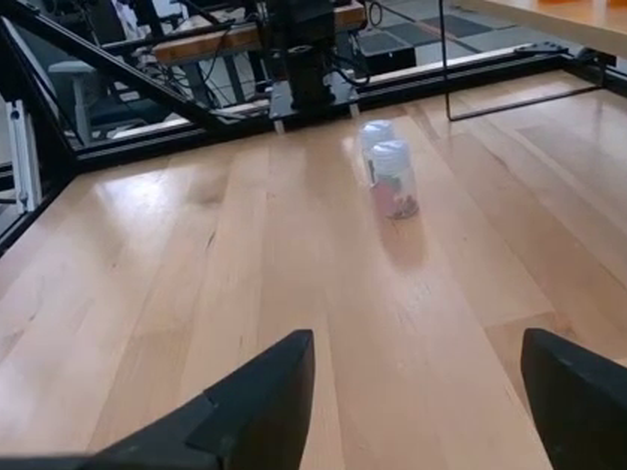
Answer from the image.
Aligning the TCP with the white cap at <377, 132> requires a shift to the left.
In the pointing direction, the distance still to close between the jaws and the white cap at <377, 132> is 0.359 meters.
